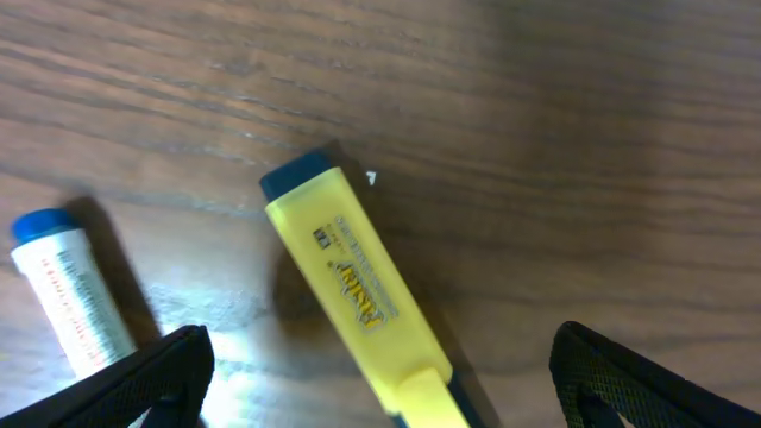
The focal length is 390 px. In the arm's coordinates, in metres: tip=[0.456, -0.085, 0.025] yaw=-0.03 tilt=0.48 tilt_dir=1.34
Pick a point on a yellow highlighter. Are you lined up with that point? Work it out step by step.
Yellow highlighter: at (345, 274)
Spot straight below the gripper: (369, 331)
Gap right in the picture ≈ -0.008 m
Gap up in the picture ≈ 0.018 m
Picture right, in the arm's axes = (cos(yaw), sin(yaw)) = (cos(-0.03), sin(-0.03)) = (1.000, -0.030)
Picture up, in the arm's axes = (-sin(yaw), cos(yaw)) = (0.030, 1.000)
Move = gap right × picture right + gap up × picture up = -0.008 × (1.000, -0.030) + 0.018 × (0.030, 1.000) = (-0.007, 0.018) m
New position = tip + move = (0.456, -0.085) + (-0.007, 0.018) = (0.449, -0.067) m
Distance to move = √((-0.007)² + 0.018²) = 0.019 m
Lined up (within 0.02 m)? 0.019 < 0.02, so yes
